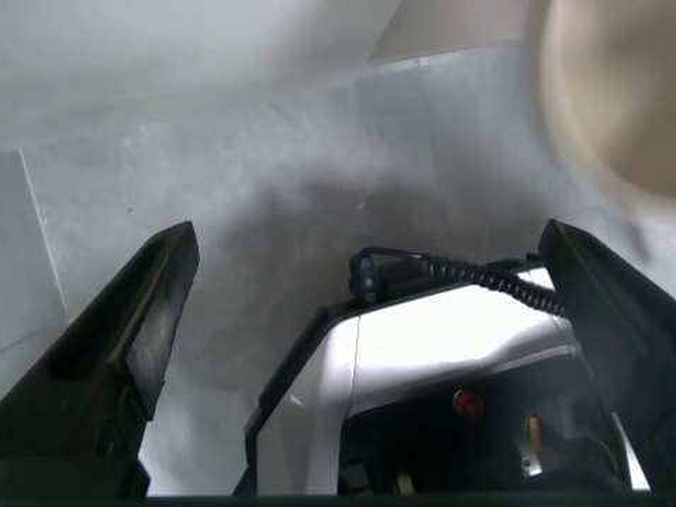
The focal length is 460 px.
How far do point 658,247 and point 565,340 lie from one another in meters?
0.427

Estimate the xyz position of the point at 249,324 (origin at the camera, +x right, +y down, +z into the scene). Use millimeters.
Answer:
(-125, 101, 652)

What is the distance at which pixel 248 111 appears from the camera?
0.606m

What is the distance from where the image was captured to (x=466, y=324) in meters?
0.437

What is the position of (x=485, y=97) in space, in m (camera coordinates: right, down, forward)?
(0.211, -0.223, 0.657)

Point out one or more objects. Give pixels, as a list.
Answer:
- bowl [651,97]

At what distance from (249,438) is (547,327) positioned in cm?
31.5

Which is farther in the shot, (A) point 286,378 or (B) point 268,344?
(B) point 268,344

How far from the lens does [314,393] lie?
0.427m

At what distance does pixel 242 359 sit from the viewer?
660 millimetres

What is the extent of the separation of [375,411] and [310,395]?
6.6 cm

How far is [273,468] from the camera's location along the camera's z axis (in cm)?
44.5

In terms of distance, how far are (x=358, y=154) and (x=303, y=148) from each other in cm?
7.7

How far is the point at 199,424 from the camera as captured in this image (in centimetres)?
66.8

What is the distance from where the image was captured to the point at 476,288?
431 millimetres

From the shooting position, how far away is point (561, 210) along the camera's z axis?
704 millimetres

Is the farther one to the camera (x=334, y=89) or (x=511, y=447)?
(x=334, y=89)
